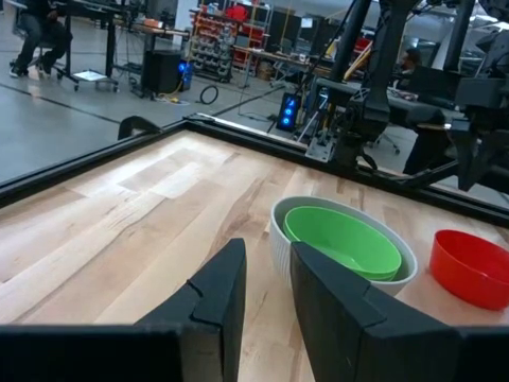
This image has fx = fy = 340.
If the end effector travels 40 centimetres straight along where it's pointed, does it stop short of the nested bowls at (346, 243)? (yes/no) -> No
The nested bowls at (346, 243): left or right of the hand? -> Right
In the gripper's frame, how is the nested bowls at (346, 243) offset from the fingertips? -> Right by 11.9 centimetres, then down by 13.9 centimetres, then forward by 27.1 centimetres
